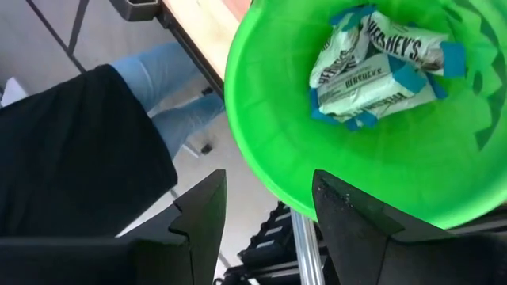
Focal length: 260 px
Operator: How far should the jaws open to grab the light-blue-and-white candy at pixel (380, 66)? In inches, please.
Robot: Around 1.4 inches, I'd say.
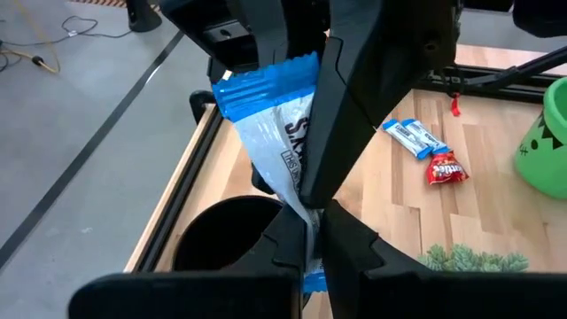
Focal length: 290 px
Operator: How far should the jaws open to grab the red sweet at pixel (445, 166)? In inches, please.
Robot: Around 2.2 inches, I'd say.
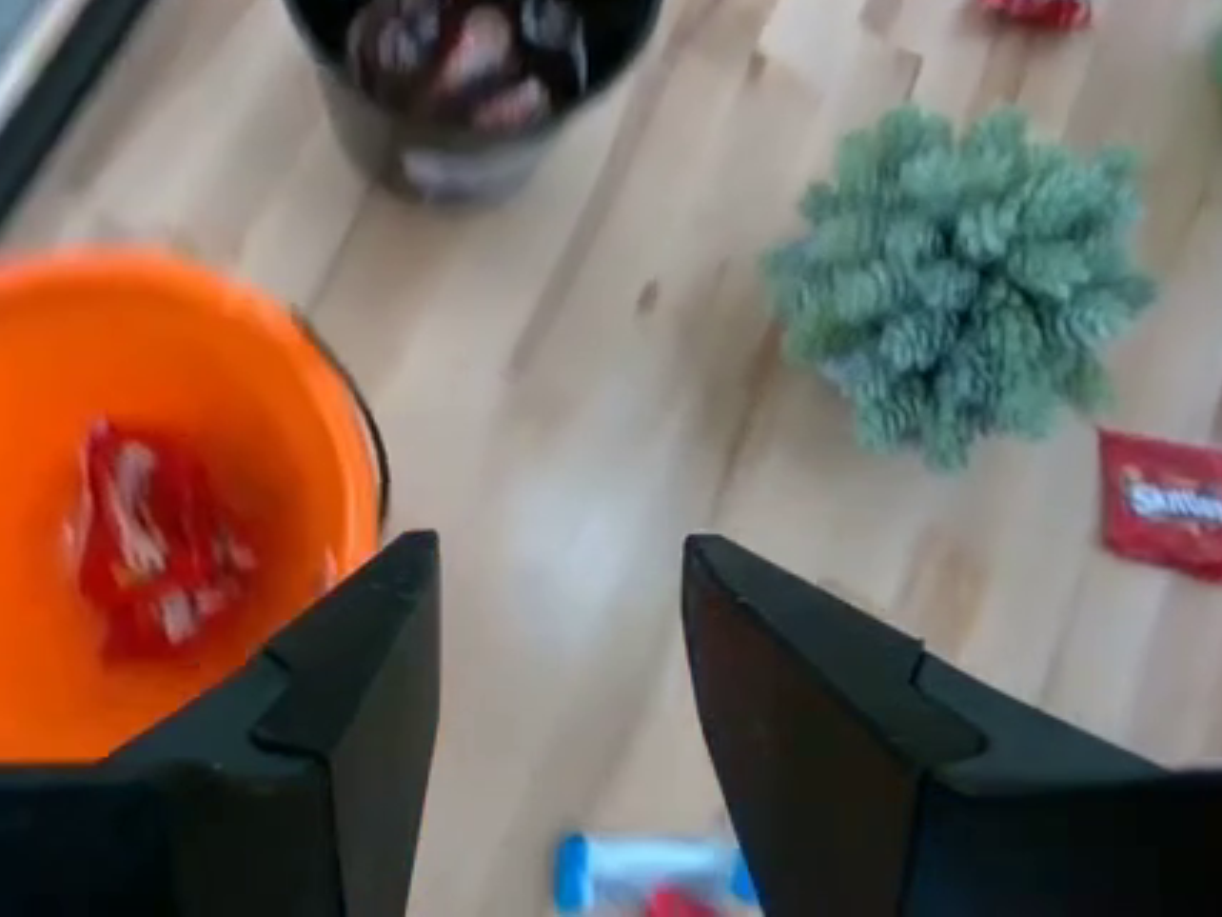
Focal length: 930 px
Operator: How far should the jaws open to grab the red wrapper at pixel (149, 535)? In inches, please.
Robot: Around 2.3 inches, I'd say.
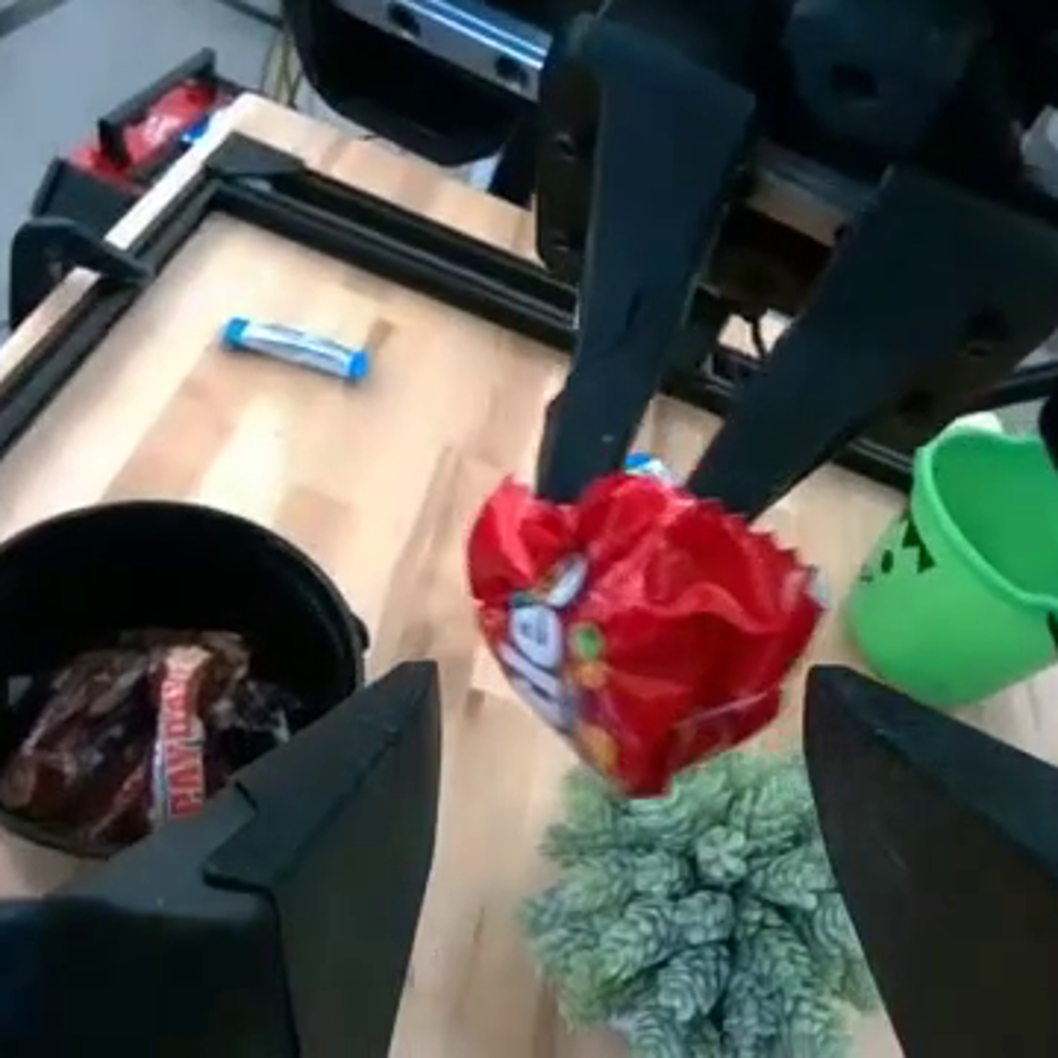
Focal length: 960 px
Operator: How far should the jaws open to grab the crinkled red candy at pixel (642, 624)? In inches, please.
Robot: Around 1.8 inches, I'd say.
